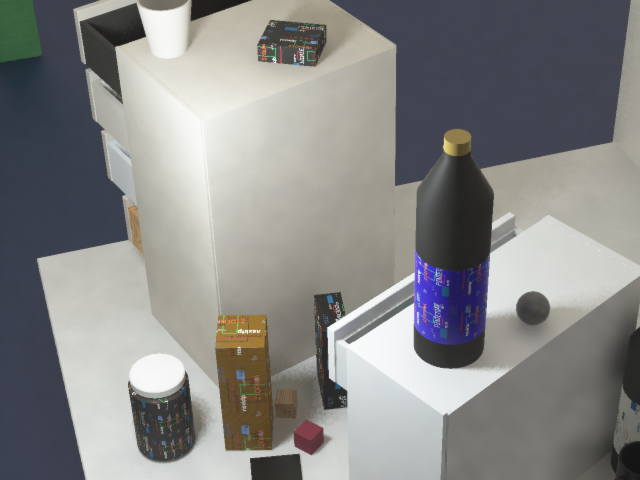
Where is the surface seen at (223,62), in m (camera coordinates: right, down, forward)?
(-0.135, -0.248, 1.899)

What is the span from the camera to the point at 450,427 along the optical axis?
161.5cm

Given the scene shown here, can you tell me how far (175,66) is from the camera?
1.894 m

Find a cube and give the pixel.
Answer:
[286,403]

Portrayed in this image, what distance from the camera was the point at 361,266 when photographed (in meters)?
2.121

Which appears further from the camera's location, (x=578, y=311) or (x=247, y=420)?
(x=247, y=420)

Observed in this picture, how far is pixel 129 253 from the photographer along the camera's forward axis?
2.384 metres

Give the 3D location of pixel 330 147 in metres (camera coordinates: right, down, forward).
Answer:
(0.015, -0.132, 1.946)

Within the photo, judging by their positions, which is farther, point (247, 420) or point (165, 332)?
point (165, 332)

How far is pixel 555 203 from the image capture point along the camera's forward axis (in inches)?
97.07

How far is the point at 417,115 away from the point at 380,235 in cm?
193.5

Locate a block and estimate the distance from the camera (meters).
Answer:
(308, 437), 1.984 meters

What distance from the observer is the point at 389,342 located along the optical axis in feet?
5.573

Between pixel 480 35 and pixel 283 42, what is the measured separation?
256.8 centimetres

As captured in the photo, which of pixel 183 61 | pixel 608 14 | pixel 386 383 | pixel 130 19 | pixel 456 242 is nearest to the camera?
pixel 456 242

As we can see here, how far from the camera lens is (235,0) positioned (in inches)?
86.35

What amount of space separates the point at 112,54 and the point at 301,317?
1.611 feet

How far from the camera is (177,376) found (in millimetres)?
1929

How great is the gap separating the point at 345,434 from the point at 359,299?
0.776 ft
